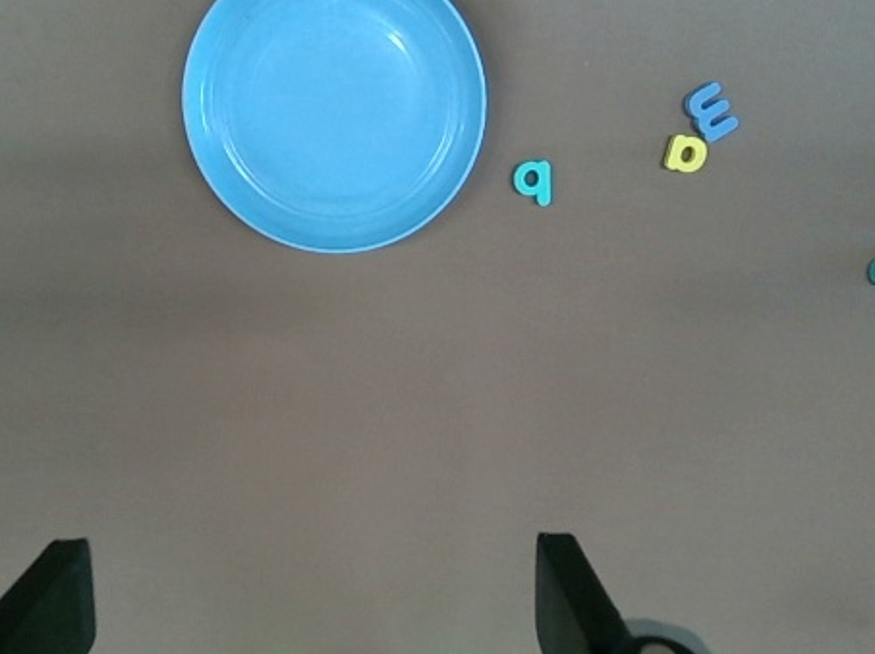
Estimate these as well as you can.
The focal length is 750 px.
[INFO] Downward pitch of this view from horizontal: 67°
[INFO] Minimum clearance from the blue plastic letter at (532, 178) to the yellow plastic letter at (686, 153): 78 millimeters
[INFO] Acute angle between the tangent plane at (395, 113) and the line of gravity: 89°
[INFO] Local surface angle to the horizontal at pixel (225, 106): 22°
